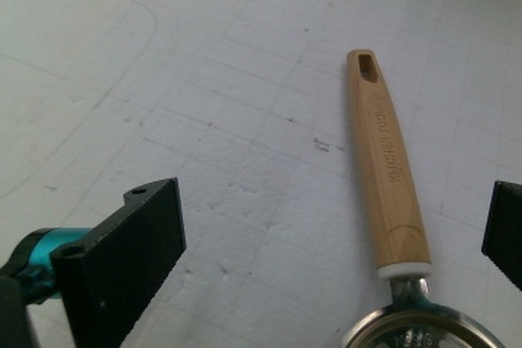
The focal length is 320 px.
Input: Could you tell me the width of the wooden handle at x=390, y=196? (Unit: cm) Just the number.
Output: 2
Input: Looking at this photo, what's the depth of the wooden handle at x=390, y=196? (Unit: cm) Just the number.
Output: 13
